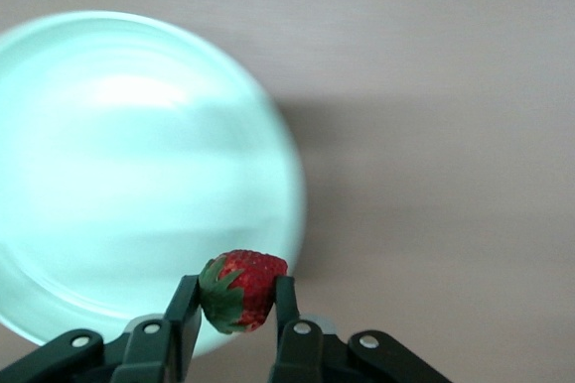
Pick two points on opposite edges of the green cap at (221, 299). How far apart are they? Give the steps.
Physical size ≈ 2.9 cm
Edges: (219, 256), (223, 332)
Size in pixels = sqrt((223 - 219)^2 + (332 - 256)^2) = 76 px
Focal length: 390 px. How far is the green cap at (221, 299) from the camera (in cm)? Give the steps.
Distance from the camera = focal length * physical size / size in pixels = 390 * 2.9 / 76 = 14.9 cm
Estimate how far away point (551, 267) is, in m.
0.240
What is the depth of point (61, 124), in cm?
21.7
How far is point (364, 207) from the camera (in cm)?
23.4
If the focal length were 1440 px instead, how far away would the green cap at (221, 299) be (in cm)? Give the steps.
Distance from the camera = focal length * physical size / size in pixels = 1440 * 2.9 / 76 = 54.9 cm
